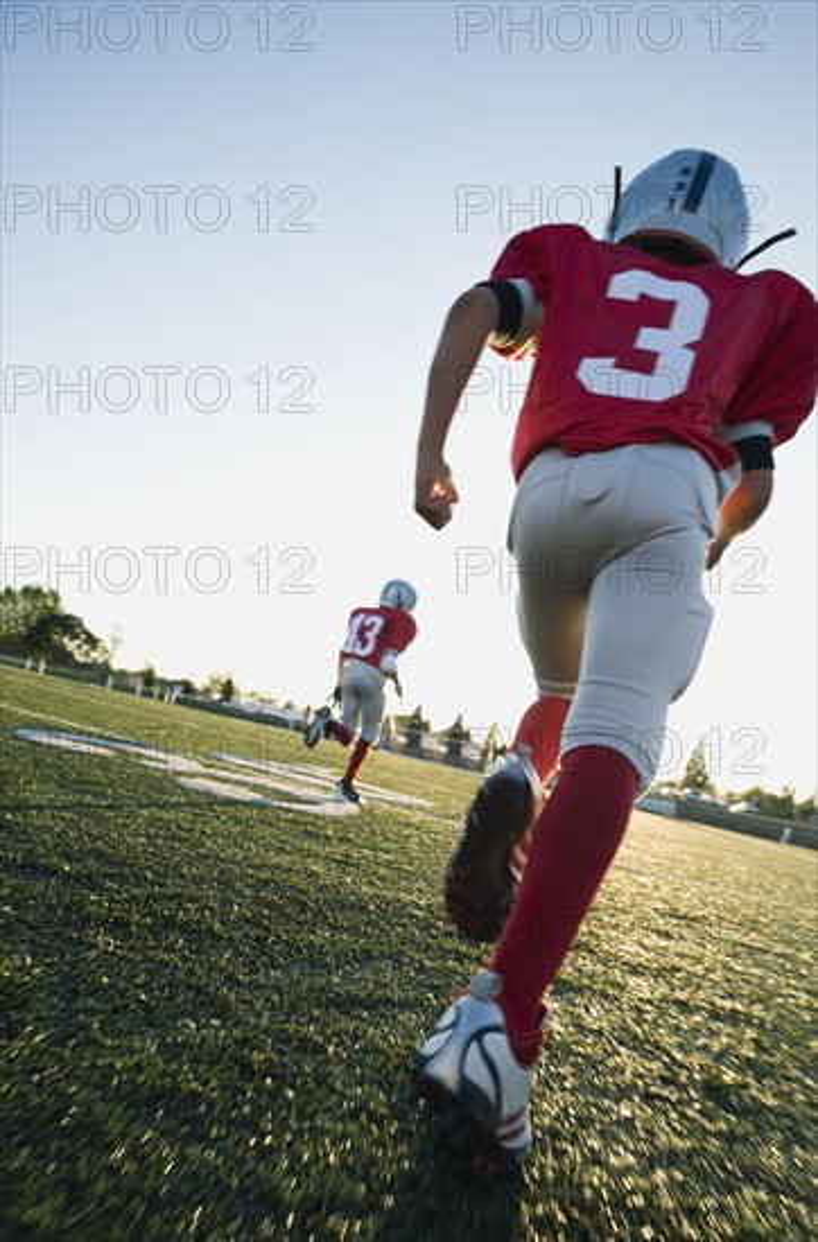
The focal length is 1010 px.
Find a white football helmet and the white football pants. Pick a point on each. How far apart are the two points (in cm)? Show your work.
White football helmet: pixel (685, 206), depth ≈ 155.6 cm
White football pants: pixel (618, 588), depth ≈ 130.8 cm
Gap in the image plane ≈ 61.6 cm
Depth gap = 155.6 - 130.8 = 24.8 cm
Total distance = √(gap in the image plane² + depth gap²) = √(61.6² + 24.8²) = 66.4 cm
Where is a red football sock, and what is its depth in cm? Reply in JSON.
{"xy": [563, 875], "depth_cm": 116.8}
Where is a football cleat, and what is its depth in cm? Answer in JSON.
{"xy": [477, 1082], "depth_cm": 104.4}
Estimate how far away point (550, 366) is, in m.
1.46
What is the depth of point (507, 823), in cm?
131.8
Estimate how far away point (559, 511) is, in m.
1.36
